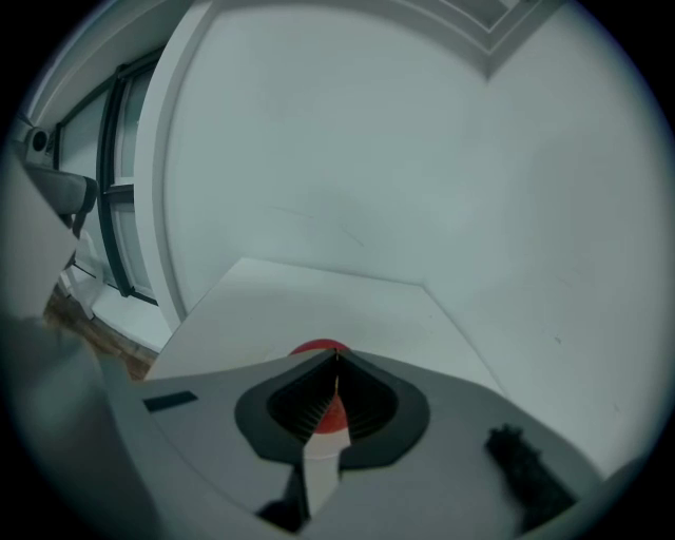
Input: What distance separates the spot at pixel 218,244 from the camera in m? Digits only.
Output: 0.410
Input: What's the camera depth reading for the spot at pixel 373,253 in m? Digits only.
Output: 0.472
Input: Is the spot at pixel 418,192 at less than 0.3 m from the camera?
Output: No
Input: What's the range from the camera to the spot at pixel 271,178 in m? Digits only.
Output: 0.350
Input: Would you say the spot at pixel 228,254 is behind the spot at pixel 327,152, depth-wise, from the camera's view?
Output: Yes
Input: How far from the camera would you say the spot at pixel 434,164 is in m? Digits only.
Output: 0.356
